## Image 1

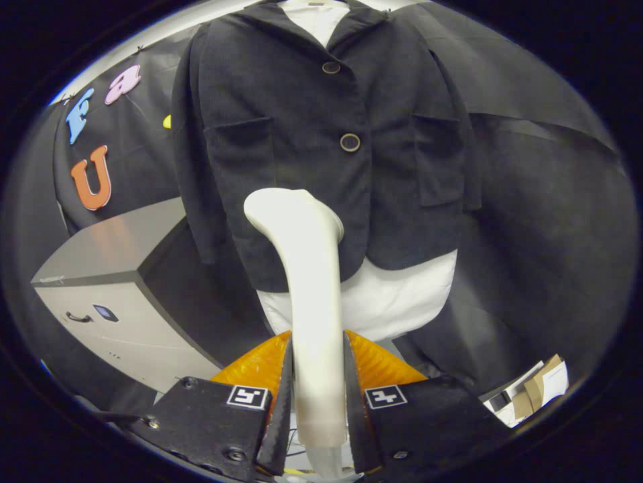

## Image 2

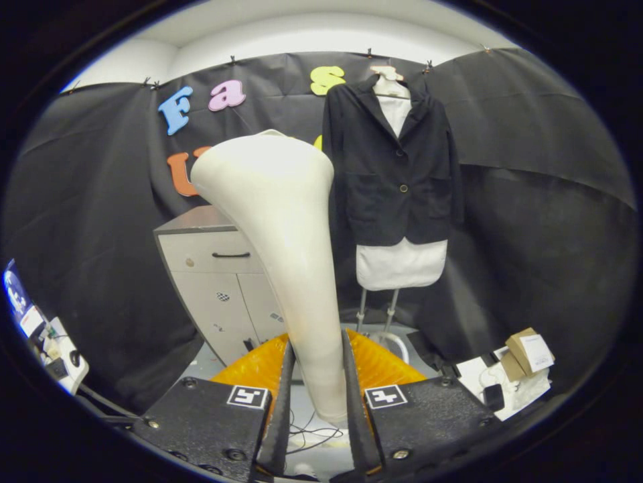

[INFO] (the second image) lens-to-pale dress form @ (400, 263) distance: 660 mm
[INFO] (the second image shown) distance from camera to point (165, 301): 1010 mm
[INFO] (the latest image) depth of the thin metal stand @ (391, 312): 931 mm
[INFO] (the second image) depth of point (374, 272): 672 mm
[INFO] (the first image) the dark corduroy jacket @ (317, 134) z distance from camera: 212 mm
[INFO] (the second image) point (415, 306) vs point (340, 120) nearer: Point (340, 120)
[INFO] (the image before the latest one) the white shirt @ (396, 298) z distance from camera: 315 mm
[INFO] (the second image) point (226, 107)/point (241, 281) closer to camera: Point (241, 281)
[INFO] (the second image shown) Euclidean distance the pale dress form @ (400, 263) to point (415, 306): 914 mm
